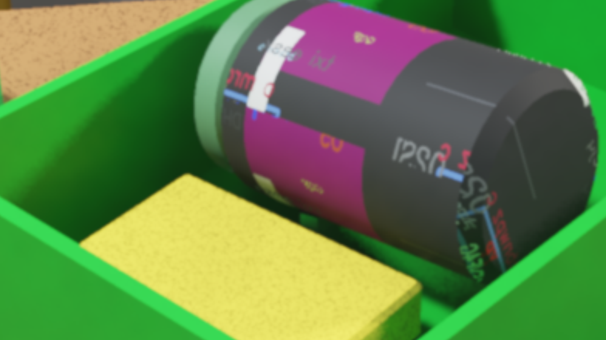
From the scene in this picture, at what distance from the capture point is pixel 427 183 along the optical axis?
56.0 centimetres

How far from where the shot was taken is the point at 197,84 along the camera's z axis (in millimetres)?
636

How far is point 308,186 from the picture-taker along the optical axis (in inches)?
23.81

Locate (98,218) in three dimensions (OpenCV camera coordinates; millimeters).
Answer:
(-79, 19, 651)

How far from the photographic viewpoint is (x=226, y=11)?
25.99 inches

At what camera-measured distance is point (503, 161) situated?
21.82 inches

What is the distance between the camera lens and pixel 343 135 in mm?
584

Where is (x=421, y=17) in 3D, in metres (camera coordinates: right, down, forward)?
(0.054, -0.070, 0.763)

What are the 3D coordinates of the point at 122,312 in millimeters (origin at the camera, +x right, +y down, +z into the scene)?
(-55, 44, 516)

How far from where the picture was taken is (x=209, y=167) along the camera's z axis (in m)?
0.690

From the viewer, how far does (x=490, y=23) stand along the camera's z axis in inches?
30.21

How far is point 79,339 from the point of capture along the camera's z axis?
0.542m
